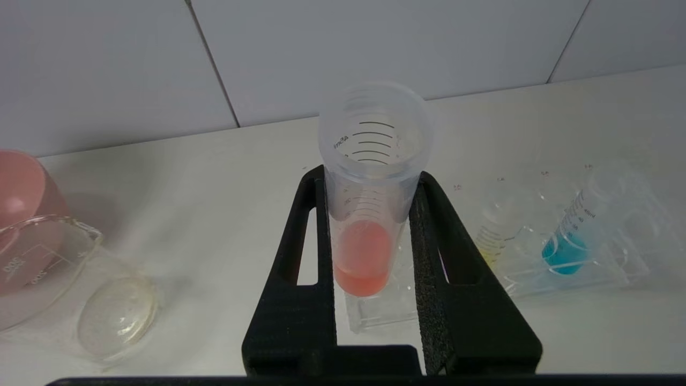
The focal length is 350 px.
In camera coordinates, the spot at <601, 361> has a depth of 0.263 m.
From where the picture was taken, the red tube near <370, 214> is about 0.109 m away.
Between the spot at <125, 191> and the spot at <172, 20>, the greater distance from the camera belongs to the spot at <125, 191>.
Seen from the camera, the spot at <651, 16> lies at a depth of 0.380 m.
